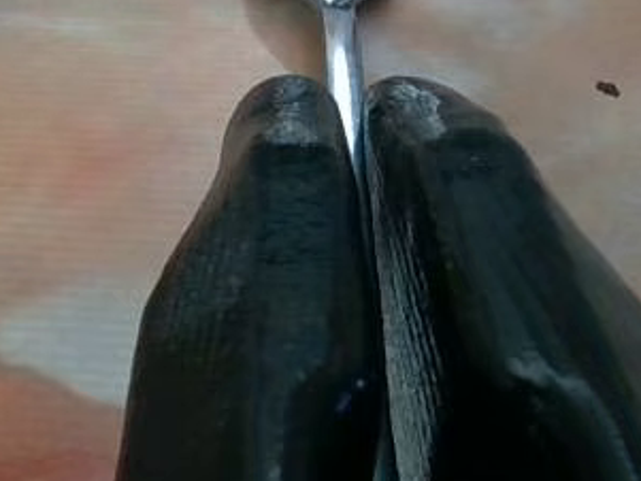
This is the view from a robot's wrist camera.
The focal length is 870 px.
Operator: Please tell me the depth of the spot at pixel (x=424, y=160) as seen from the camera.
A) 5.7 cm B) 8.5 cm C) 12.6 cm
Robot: B)
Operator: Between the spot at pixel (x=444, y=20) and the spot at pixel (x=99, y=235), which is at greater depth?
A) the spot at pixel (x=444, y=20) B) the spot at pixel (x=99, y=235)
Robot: A)
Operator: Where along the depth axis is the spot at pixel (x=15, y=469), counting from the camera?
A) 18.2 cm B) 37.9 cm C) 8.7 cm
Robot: C)
